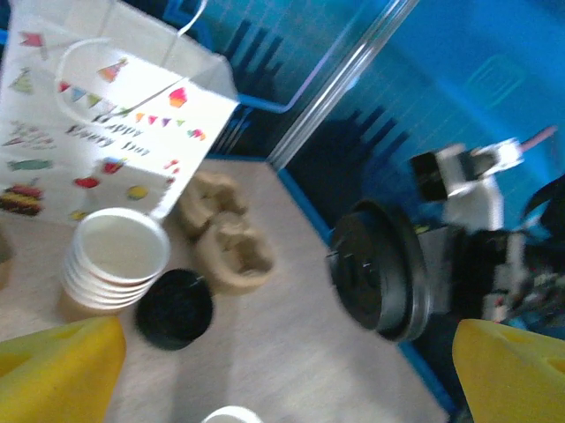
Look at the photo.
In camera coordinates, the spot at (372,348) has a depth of 0.678 m.
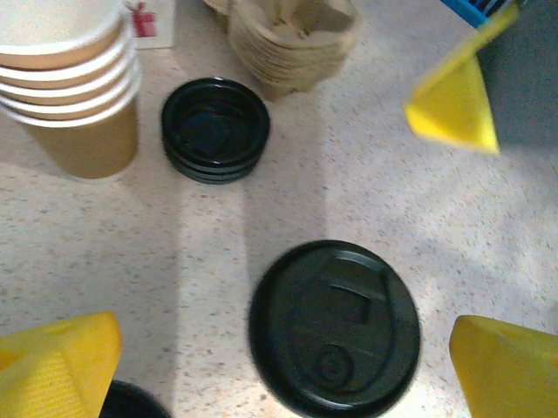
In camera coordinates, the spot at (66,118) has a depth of 0.193 m.
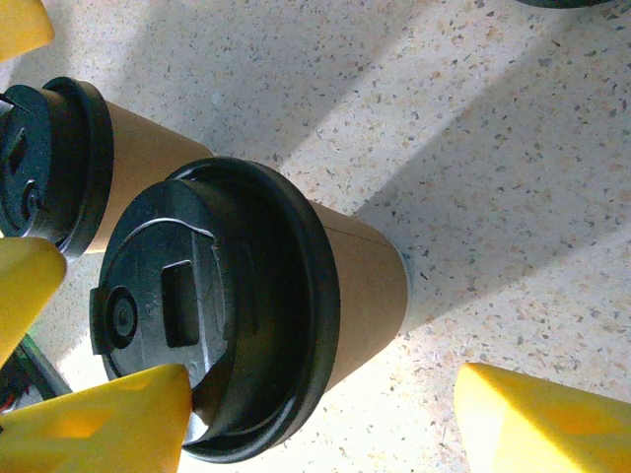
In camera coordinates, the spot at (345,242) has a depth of 0.120 m.
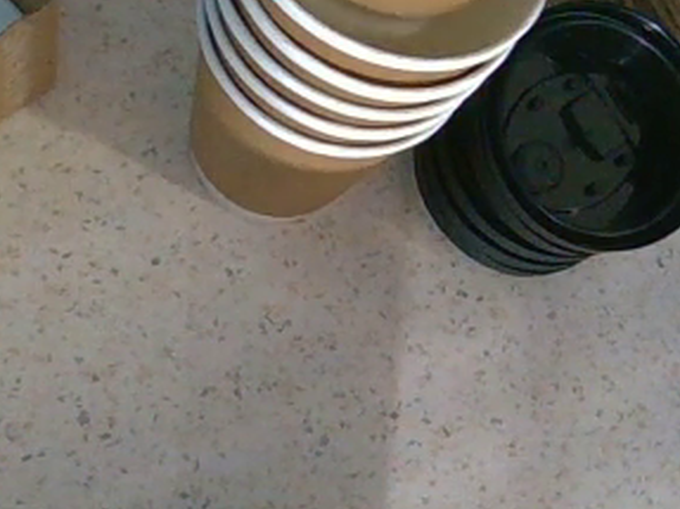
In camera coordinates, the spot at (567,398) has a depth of 0.370 m.
